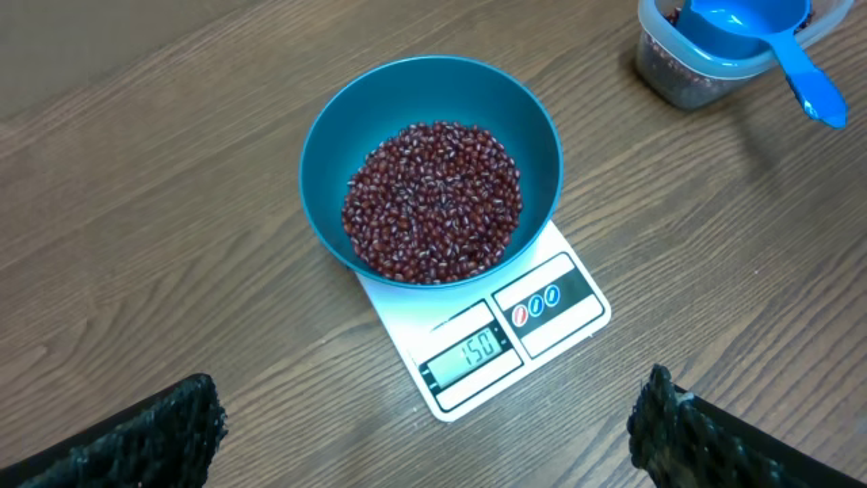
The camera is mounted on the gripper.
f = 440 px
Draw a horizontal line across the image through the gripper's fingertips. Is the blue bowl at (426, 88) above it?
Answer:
yes
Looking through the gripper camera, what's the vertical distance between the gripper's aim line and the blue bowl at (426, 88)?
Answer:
33 millimetres up
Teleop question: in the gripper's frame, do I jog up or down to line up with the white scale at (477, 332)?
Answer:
down
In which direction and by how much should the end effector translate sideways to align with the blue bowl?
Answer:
7 millimetres left
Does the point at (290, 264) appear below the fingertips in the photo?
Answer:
no
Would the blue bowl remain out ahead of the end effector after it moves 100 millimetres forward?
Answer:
yes
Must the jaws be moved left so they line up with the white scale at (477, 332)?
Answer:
no
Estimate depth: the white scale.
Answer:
approximately 322 millimetres
